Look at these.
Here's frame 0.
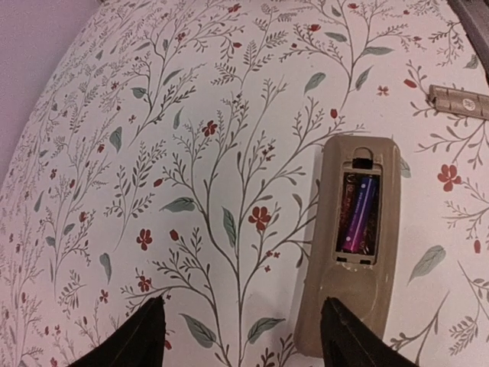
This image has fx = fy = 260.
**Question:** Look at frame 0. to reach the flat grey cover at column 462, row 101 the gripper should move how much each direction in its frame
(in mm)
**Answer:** 167 to the right, 80 up, 93 forward

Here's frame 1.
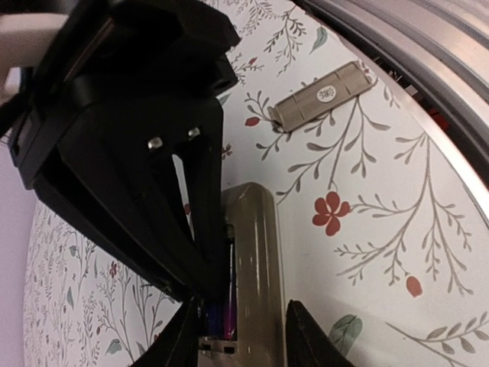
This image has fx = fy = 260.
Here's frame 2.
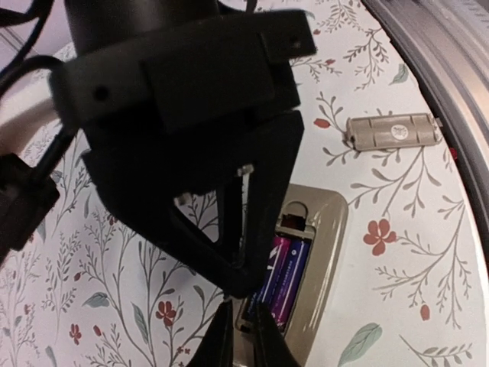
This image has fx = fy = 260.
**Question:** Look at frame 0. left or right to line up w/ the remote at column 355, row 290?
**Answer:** right

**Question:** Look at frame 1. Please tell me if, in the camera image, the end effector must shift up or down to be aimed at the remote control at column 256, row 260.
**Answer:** up

